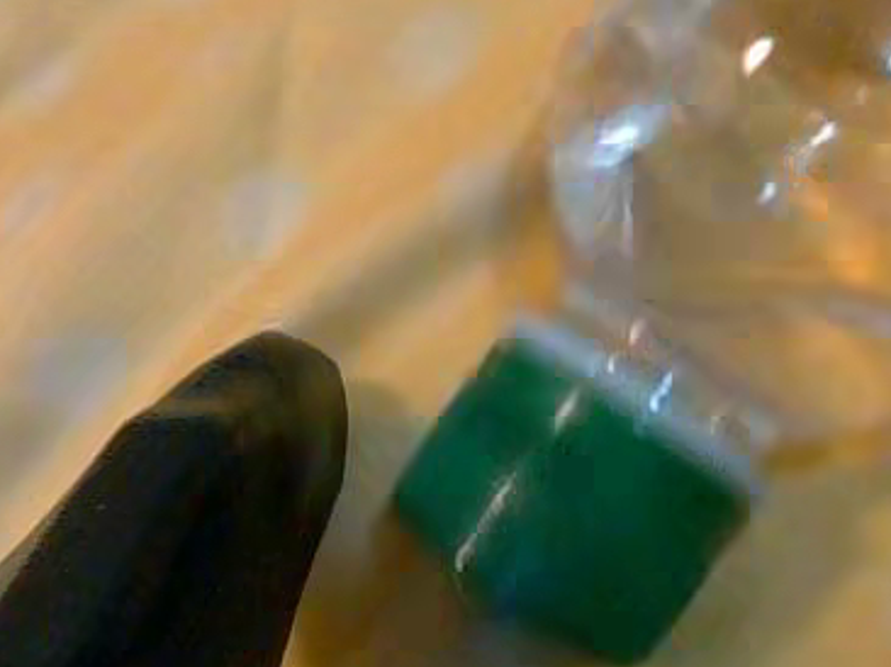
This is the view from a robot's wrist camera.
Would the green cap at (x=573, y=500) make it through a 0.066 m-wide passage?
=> yes
